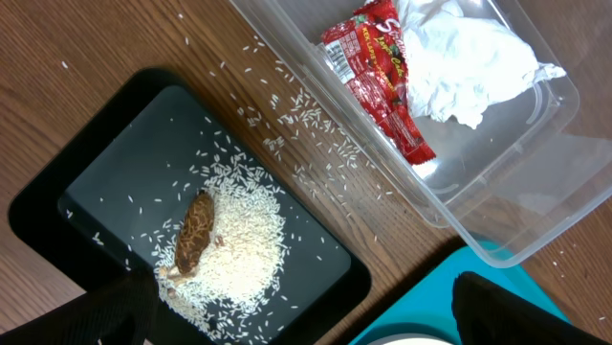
* **planar fingertip move to the red wrapper:** 4.5 cm right / 5.6 cm up.
* **the black tray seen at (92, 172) lateral offset from jaws:** 19.7 cm left.
* **remaining stroke from the jaw tips to the red wrapper:** 19.5 cm.
